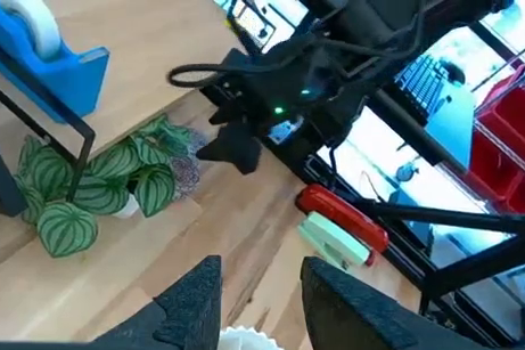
vertical distance from gripper axis to the blue tape dispenser @ 16,22 (gripper frame)? [cm] Number only. Use signs: + is up. +9
How far should the hand move laterally to line up with the blue tape dispenser @ 16,22? [cm] Number only. Positive means right. -17
Tell me the along-axis distance from the gripper's tips to the blue tape dispenser @ 16,22. [cm] Number only. 21
